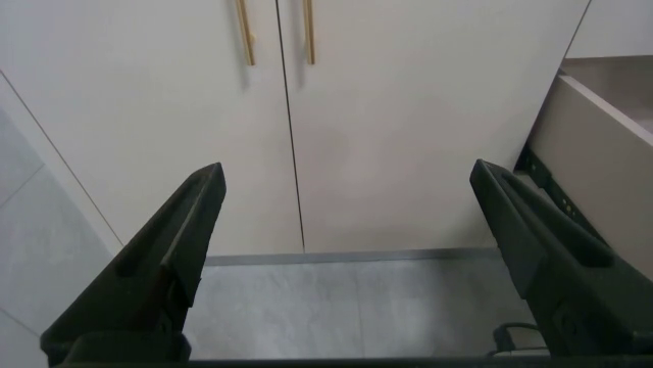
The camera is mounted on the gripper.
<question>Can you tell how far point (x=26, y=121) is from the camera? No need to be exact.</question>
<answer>0.51 m</answer>
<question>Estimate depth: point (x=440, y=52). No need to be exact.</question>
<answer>0.47 m</answer>
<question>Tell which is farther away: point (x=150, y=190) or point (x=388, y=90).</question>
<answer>point (x=150, y=190)</answer>
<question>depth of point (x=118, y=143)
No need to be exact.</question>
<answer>0.55 m</answer>
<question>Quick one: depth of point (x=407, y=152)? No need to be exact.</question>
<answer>0.59 m</answer>
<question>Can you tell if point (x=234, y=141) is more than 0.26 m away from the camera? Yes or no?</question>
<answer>yes</answer>
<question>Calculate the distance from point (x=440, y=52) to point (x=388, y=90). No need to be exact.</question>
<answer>0.09 m</answer>
